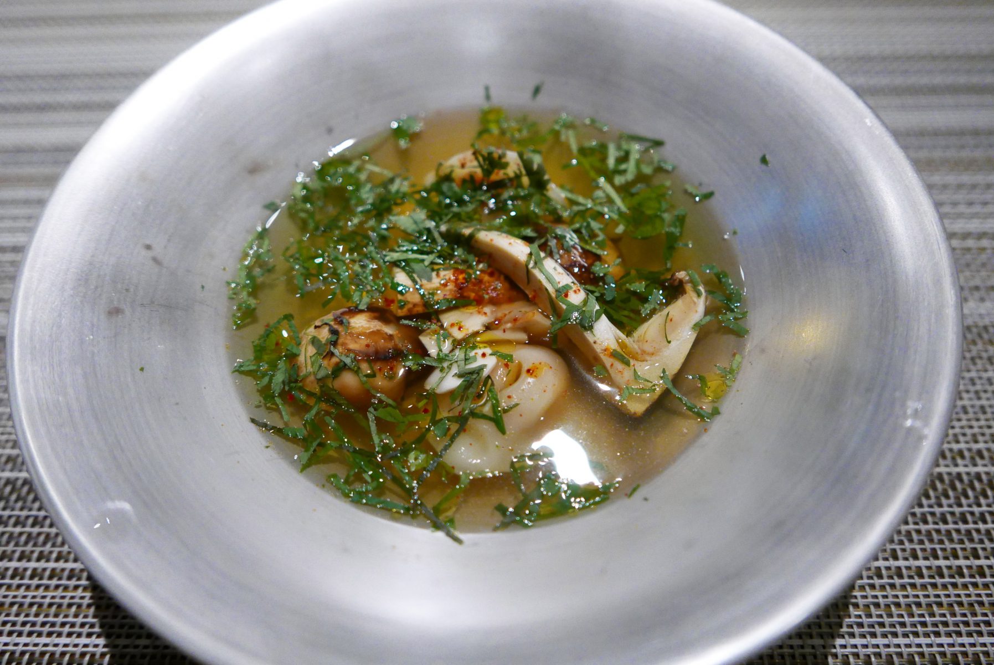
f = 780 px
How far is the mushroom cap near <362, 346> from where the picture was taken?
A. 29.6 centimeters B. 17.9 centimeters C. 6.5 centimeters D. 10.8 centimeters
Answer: B. 17.9 centimeters
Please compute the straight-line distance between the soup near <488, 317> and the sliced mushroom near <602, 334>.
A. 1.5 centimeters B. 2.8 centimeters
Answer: B. 2.8 centimeters
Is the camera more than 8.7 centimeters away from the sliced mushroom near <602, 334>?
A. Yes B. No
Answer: A. Yes
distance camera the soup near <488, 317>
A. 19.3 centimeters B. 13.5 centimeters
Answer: A. 19.3 centimeters
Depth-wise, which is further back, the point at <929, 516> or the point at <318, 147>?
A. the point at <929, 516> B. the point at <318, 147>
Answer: B. the point at <318, 147>
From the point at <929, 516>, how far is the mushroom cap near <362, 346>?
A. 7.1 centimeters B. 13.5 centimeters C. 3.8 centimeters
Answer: B. 13.5 centimeters
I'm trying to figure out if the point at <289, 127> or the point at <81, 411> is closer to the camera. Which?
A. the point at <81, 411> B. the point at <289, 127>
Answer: A. the point at <81, 411>
